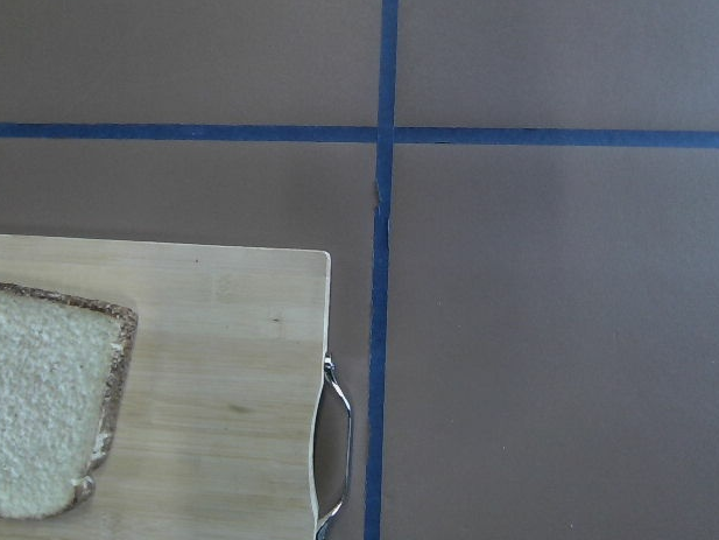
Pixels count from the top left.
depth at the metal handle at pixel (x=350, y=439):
33.7 centimeters
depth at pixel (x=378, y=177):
33.8 centimeters
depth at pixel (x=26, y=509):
33.4 centimeters
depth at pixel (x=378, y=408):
33.7 centimeters
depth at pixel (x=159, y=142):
34.8 centimeters
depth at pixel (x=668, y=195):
32.6 centimeters
